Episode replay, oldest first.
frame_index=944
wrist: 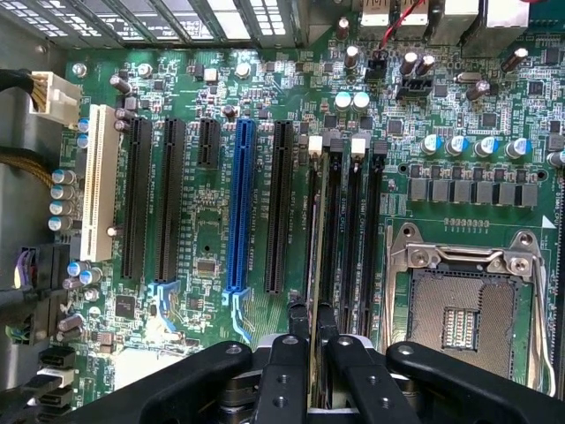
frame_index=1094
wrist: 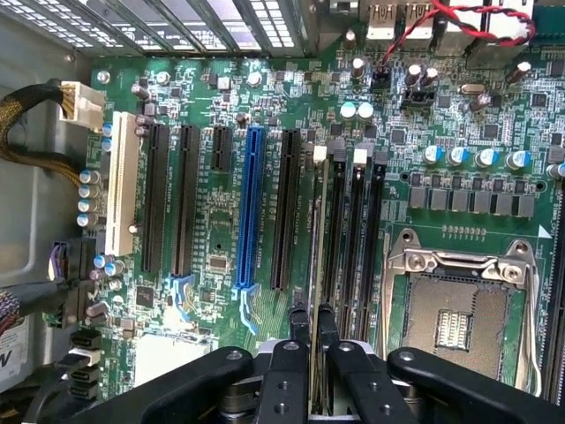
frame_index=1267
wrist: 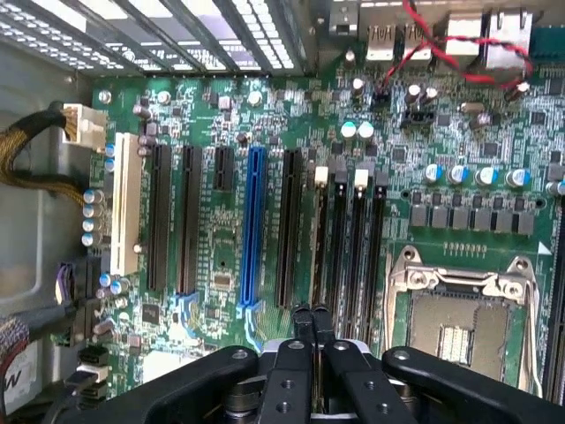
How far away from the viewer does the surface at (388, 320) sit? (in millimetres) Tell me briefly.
The camera is 192mm from the surface at (388, 320).
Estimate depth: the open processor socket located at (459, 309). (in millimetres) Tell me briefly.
Close to 184mm.
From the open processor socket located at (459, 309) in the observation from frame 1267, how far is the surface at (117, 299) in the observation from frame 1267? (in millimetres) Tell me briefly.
Close to 206mm.
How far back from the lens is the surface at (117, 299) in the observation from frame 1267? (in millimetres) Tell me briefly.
226mm or so.
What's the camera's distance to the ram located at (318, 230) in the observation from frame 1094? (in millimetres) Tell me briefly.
That's 194mm.
